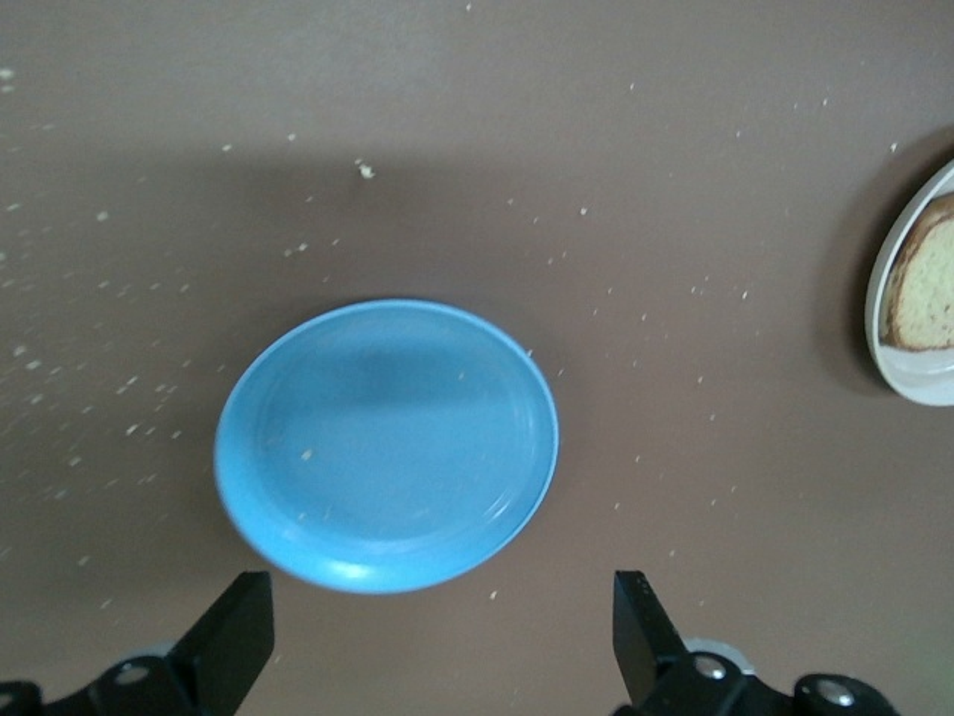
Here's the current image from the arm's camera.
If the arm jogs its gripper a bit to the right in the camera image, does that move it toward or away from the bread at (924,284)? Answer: toward
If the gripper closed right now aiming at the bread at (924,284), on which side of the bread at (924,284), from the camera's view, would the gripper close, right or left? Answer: left
